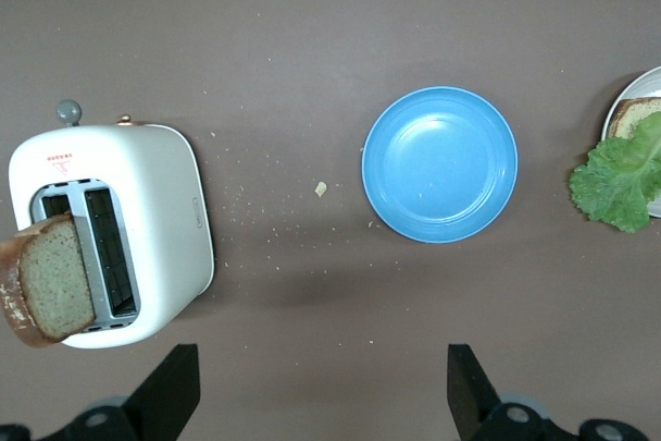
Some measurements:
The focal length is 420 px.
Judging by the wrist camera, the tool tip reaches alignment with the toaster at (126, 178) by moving up.
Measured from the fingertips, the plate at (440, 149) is 41.7 centimeters away.
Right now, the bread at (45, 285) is 32.1 centimeters from the gripper tips.
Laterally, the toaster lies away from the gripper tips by 20.4 centimeters to the left.
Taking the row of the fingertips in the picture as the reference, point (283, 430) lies below it.
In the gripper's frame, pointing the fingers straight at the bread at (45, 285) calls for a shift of 25.4 centimeters to the left and 3.5 centimeters down.
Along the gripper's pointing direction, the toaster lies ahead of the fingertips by 23.9 centimeters.
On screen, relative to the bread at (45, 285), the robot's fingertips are lower.
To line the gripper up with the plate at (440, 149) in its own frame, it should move 12.5 centimeters to the right and 8.4 centimeters up.
